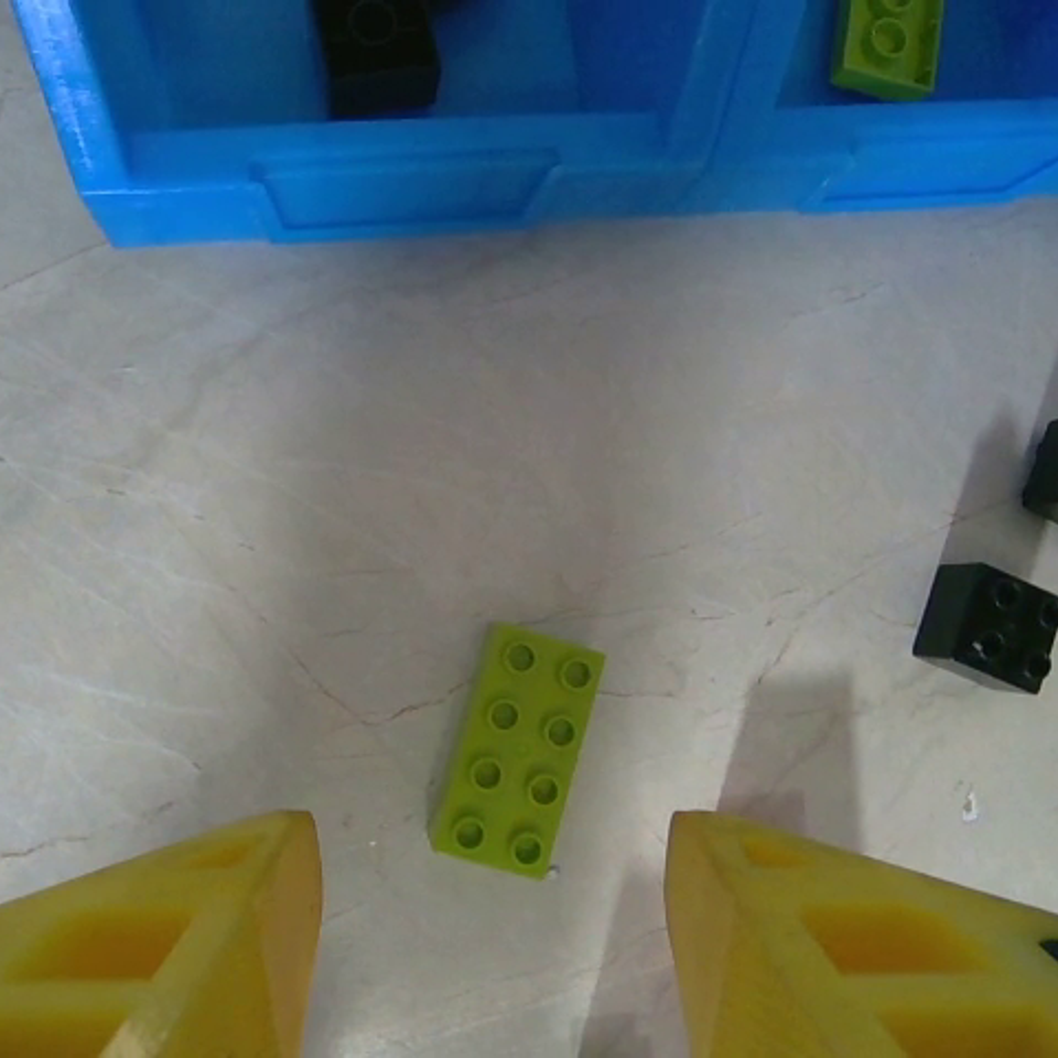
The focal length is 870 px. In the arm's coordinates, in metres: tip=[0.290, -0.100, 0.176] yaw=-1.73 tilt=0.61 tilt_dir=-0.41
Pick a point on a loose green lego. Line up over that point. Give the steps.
Loose green lego: at (519, 743)
Where the gripper would land: (394, 729)
Offset right in the picture ≈ 0.032 m
Offset up in the picture ≈ -0.003 m
Picture right, in the arm's axes = (cos(yaw), sin(yaw)) = (cos(-1.73), sin(-1.73)) = (-0.159, -0.987)
Picture up, in the arm's axes = (-sin(yaw), cos(yaw)) = (0.987, -0.159)
Move = offset right × picture right + offset up × picture up = 0.032 × (-0.159, -0.987) + (-0.003) × (0.987, -0.159) = (-0.008, -0.031) m
Goal = tip + move = (0.290, -0.100) + (-0.008, -0.031) = (0.282, -0.131) m
Distance to move = √((-0.008)² + (-0.031)²) = 0.032 m
Lined up before the move (within 0.02 m)? 0.032 ≥ 0.02, so no
